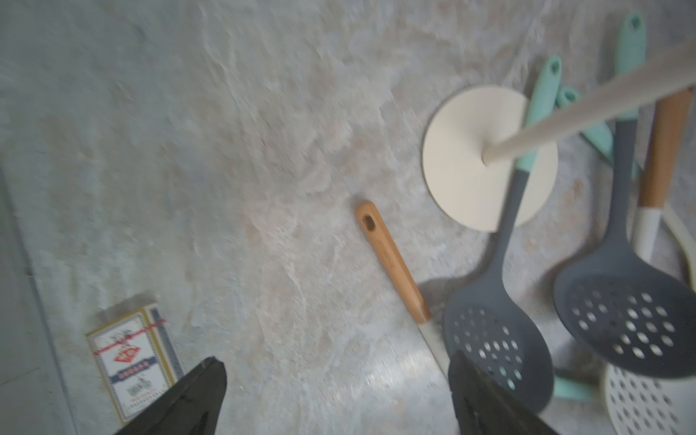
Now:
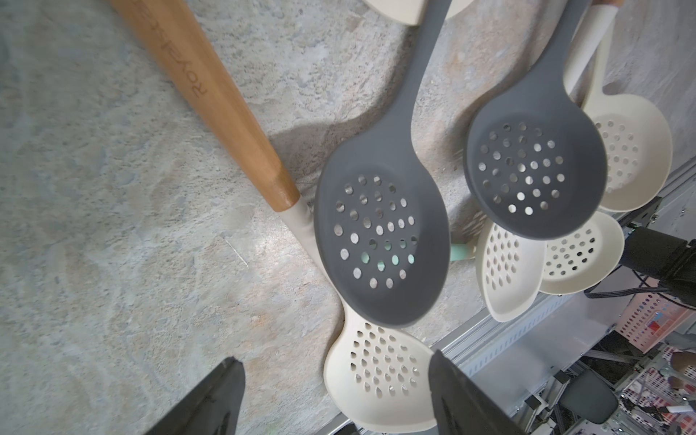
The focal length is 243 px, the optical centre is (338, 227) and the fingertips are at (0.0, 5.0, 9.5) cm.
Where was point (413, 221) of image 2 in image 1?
[517, 347]
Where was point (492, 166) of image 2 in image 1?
[586, 311]
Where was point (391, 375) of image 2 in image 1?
out of view
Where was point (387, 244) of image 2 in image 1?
[495, 357]
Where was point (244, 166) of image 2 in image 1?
[403, 298]
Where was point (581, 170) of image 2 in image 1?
[689, 321]
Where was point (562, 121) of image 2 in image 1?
[651, 281]
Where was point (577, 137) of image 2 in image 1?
[674, 295]
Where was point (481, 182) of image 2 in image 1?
[577, 323]
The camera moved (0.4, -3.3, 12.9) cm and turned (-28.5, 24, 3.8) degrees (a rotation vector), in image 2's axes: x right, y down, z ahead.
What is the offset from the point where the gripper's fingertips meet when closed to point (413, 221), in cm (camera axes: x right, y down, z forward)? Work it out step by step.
Match in image 1: (517, 347)
Lens distortion: small
With the camera's turn undone = (517, 347) rotated by (28.5, -24, -3.8) degrees = (384, 202)
Shift in x = 384 - 413 = -29 px
Pixels from centre = 384 - 338 = 46 px
Depth = (focal length * move right - pixels from centre * move ahead) / shift = (243 * 0.4 - 46 * 12.9) / (-29) = (97.2 - 593.4) / (-29) = -496.2 / (-29) = 17.1 cm
Right of the camera = (x - centre x) * depth / focal length = (413 - 338) * 17.1 / 243 = 5.3 cm
Down from the camera = (y - centre y) * depth / focal length = (221 - 227) * 17.1 / 243 = -0.4 cm
From the fingertips = (right, down, depth) - fingertips = (5.3, -0.4, 17.1) - (0.0, 5.0, 9.5) = (5.3, -5.4, 7.6) cm
Is that point where the fingertips would close? no
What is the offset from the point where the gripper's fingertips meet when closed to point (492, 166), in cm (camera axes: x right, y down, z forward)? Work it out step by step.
Match in image 1: (586, 311)
Lens distortion: small
With the camera's turn undone = (586, 311) rotated by (28.5, -24, -3.8) degrees = (431, 171)
Shift in x = 431 - 492 = -61 px
Pixels from centre = 431 - 338 = 93 px
Depth = (focal length * move right - pixels from centre * move ahead) / shift = (243 * 0.4 - 93 * 12.9) / (-61) = (97.2 - 1199.7) / (-61) = -1102.5 / (-61) = 18.1 cm
Right of the camera ≈ 11.5 cm
Down from the camera ≈ -4.2 cm
From the fingertips = (right, down, depth) - fingertips = (11.5, -4.2, 18.1) - (0.0, 5.0, 9.5) = (11.5, -9.2, 8.6) cm
Is that point where the fingertips would close? no
